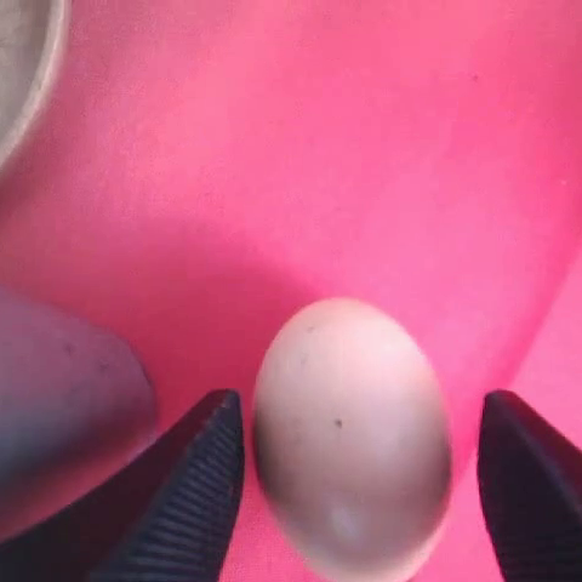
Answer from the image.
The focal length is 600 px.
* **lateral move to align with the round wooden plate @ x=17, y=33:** 3.8 inches to the left
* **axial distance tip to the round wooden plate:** 3.2 inches
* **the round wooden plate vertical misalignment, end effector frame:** 3.0 inches up
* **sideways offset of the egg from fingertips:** 0.1 inches to the left
